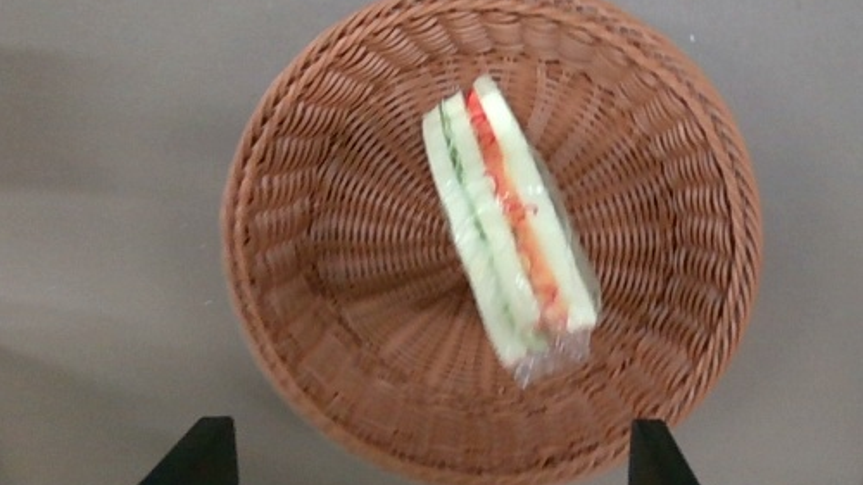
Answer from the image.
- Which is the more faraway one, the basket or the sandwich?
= basket
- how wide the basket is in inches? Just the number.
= 11.4
